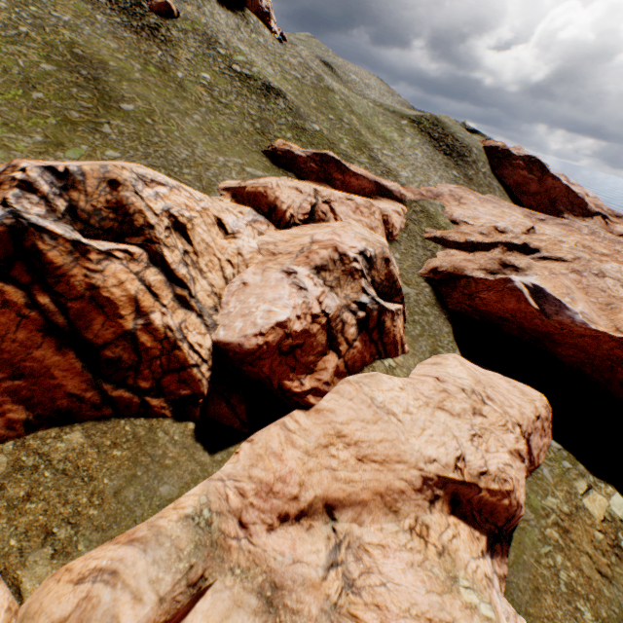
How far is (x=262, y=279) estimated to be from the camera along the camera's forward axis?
1983 centimetres

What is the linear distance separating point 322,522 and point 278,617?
3710 mm

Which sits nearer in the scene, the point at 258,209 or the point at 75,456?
the point at 75,456

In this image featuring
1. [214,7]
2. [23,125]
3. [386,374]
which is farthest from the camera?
[214,7]

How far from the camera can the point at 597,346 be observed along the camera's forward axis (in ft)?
88.9

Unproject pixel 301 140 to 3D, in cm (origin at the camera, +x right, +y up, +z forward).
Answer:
(-129, 2161, 3941)

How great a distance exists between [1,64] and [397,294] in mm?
36367

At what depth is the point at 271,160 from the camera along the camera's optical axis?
34.9 meters

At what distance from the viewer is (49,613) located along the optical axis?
31.7 ft

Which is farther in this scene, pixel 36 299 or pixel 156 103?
pixel 156 103

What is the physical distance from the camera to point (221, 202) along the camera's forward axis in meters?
23.6

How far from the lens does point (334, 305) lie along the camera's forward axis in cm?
1858

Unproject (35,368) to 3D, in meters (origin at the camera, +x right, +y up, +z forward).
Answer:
(-11.29, -2.33, 12.74)

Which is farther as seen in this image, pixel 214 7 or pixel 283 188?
pixel 214 7

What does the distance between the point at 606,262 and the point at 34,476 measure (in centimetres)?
6130

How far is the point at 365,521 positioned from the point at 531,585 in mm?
10804

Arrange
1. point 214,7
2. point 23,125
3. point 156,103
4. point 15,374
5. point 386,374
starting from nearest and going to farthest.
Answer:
1. point 15,374
2. point 386,374
3. point 23,125
4. point 156,103
5. point 214,7

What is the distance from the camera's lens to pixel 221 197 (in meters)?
26.4

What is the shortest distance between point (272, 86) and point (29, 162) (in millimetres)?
36960

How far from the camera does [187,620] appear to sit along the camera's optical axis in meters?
10.9

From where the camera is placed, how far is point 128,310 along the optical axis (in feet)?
46.5

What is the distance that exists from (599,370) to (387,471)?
2674cm

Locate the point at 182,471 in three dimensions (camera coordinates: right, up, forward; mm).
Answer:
(-5842, -7253, 14109)
